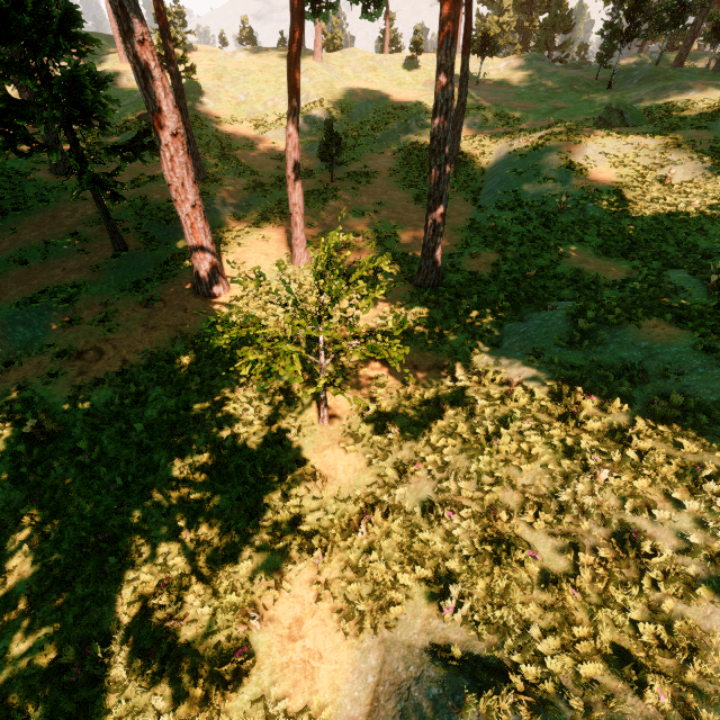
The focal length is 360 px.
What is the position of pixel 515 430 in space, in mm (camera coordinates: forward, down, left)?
(8406, 1642, -3638)

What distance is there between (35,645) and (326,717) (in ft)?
17.7

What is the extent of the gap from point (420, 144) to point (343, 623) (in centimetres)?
3142

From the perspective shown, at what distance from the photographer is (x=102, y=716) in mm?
5770

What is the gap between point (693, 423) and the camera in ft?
24.3

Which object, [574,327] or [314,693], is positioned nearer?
[314,693]

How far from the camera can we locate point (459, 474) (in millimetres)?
7707

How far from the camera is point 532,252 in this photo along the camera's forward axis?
610 inches

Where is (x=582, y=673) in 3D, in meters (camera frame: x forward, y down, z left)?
(5.08, 4.42, -3.13)

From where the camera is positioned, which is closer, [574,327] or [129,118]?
[574,327]

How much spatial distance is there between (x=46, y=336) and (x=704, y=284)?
70.7 ft

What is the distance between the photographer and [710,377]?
8.08 metres

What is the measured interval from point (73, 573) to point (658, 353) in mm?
14111

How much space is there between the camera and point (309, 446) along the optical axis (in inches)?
378

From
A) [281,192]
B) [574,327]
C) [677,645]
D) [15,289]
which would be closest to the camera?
[677,645]

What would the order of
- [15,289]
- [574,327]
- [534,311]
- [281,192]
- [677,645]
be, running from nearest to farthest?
[677,645] < [574,327] < [534,311] < [15,289] < [281,192]

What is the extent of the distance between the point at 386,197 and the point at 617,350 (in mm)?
17036

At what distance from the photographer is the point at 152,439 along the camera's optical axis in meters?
9.75

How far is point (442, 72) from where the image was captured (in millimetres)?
10711

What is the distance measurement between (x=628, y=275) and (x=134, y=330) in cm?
1812

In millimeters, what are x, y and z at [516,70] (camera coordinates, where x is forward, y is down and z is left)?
(41688, -33545, -18173)

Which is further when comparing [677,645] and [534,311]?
[534,311]

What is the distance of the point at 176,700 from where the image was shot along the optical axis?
5.90m
